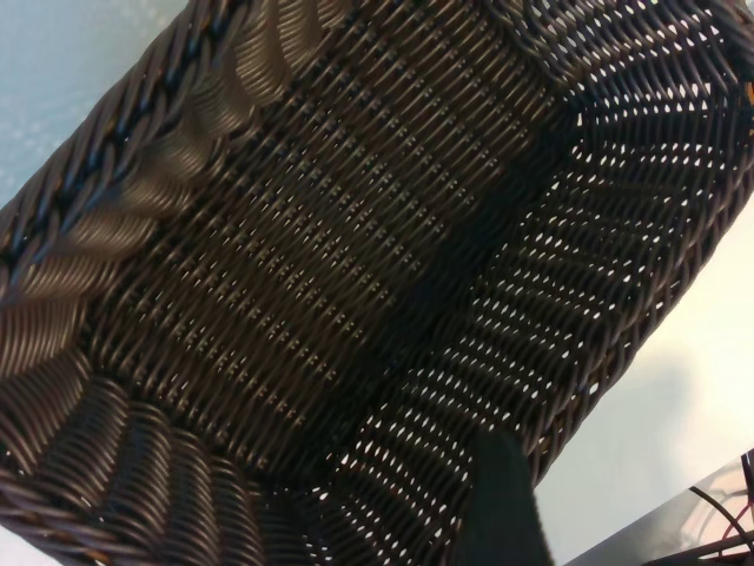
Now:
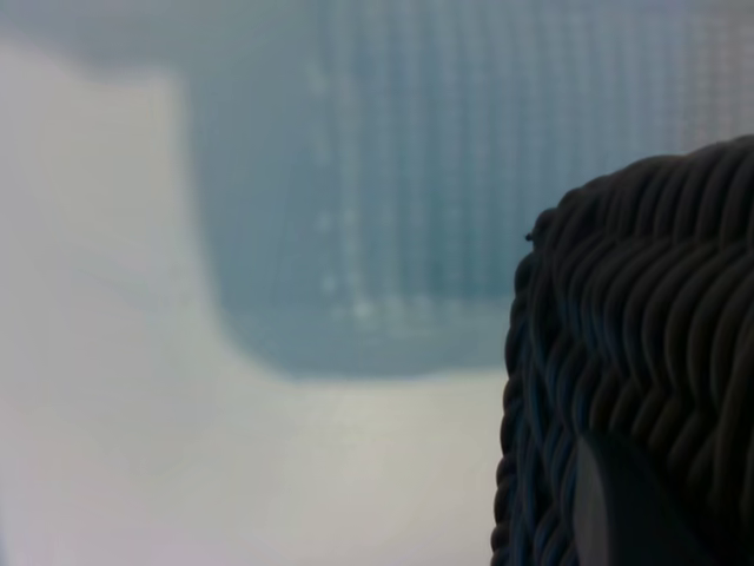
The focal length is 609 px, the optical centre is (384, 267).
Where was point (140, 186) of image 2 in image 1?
out of view
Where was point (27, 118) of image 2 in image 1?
out of view
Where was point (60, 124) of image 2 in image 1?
out of view
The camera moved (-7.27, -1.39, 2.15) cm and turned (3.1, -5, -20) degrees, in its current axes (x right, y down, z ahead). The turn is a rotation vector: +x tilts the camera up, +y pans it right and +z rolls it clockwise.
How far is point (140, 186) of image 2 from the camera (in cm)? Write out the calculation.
Same point in image 1: out of view, so can't triangulate
Depth ≈ 17.9 cm
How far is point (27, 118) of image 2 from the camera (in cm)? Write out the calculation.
Same point in image 1: out of view, so can't triangulate
Depth ≈ 16.8 cm
